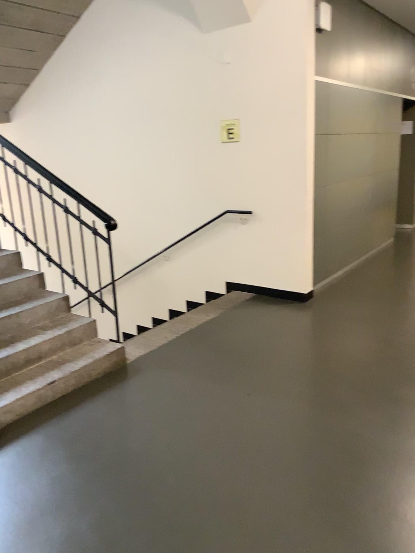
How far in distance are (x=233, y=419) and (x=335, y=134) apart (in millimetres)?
3538

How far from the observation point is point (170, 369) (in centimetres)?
326

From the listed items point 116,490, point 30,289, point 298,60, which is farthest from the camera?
point 298,60

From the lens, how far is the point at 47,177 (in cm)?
341

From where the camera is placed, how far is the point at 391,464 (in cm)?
219

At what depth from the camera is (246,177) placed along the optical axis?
459 centimetres

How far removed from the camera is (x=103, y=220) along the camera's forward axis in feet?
10.7

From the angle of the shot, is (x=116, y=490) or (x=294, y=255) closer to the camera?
(x=116, y=490)

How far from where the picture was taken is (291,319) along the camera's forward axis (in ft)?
13.4

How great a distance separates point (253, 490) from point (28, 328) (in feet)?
6.64

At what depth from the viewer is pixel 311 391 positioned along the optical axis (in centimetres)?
288

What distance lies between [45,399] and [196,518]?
136cm

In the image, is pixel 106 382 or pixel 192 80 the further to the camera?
pixel 192 80

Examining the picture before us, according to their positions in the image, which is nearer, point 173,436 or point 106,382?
point 173,436

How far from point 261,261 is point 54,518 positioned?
3249mm

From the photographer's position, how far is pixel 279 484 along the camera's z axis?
2.08 metres

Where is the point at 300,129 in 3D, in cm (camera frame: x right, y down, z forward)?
(85, -128, 417)

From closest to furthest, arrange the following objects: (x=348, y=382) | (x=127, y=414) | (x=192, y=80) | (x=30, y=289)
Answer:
(x=127, y=414), (x=348, y=382), (x=30, y=289), (x=192, y=80)

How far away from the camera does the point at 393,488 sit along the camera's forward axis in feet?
6.67

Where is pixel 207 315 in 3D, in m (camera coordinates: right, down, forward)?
(0.01, 0.42, 4.27)

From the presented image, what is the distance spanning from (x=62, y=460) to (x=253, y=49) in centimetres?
373

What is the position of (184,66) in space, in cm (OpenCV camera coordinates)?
(-24, -212, 477)

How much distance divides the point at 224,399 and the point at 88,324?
52.2 inches
